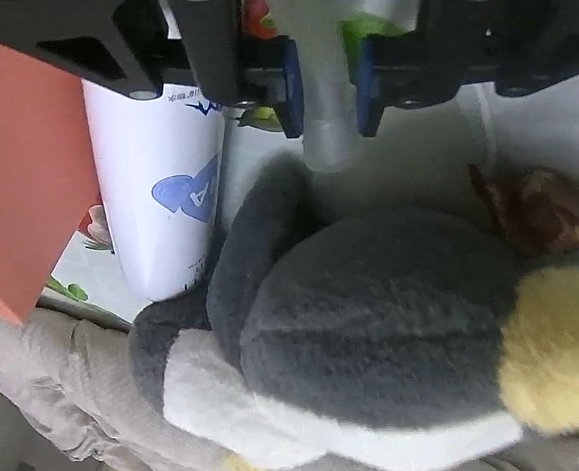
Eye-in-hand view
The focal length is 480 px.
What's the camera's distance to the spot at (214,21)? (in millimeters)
66
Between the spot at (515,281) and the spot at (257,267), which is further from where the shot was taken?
spot at (257,267)
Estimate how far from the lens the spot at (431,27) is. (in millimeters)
66
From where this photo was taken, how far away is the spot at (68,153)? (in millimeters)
195
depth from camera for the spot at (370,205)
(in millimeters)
233
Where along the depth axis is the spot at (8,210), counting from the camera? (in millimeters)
163
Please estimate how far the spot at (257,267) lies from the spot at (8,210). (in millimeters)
111
